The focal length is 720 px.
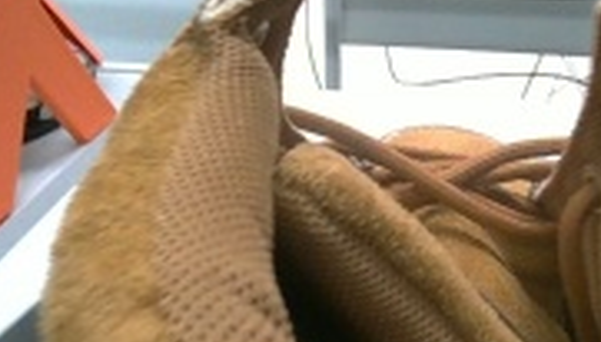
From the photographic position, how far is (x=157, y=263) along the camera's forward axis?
69 mm

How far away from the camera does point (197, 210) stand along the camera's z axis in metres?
0.073

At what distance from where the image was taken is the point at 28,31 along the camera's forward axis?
0.333 m

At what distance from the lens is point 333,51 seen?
1.778 m

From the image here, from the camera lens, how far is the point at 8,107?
322 millimetres

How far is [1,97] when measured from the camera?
317 millimetres

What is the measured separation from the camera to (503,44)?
1.740m

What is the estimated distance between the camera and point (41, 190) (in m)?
0.348

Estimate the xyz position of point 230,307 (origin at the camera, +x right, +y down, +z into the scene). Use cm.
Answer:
(-0.6, 1.2, 6.6)

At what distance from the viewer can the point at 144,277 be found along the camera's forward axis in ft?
0.223
